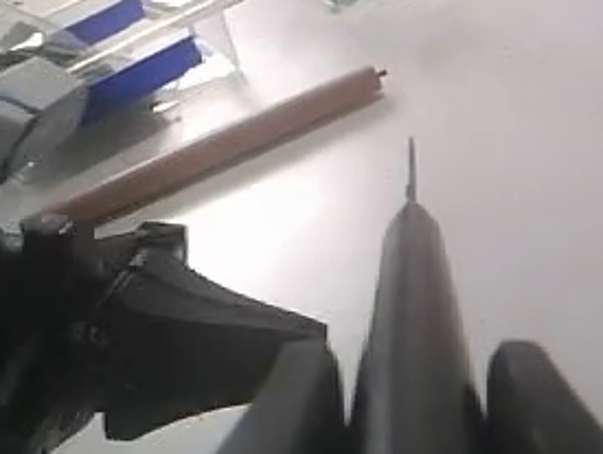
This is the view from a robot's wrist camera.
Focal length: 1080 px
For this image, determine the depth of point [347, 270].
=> 71.4 centimetres.
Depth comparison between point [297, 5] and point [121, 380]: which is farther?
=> Point [297, 5].
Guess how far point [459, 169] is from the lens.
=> 76.9 centimetres.
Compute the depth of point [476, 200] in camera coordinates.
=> 73.3 centimetres.
